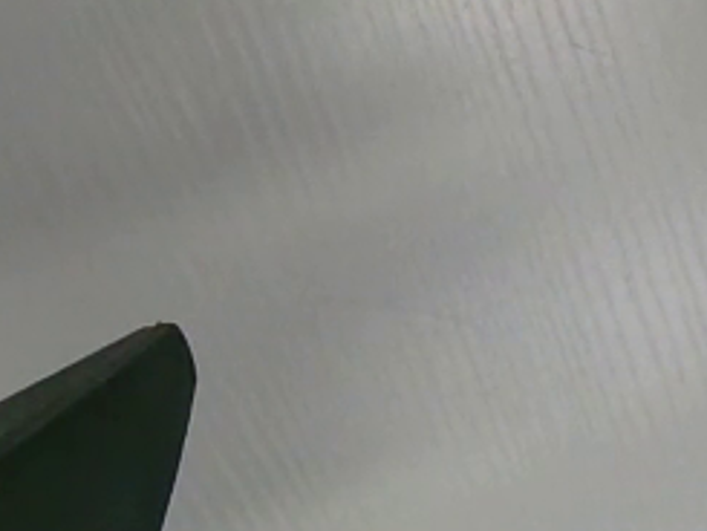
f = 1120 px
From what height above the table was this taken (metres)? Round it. 0.25 m
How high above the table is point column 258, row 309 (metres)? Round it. 0.00 m
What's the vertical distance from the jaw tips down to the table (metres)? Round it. 0.11 m
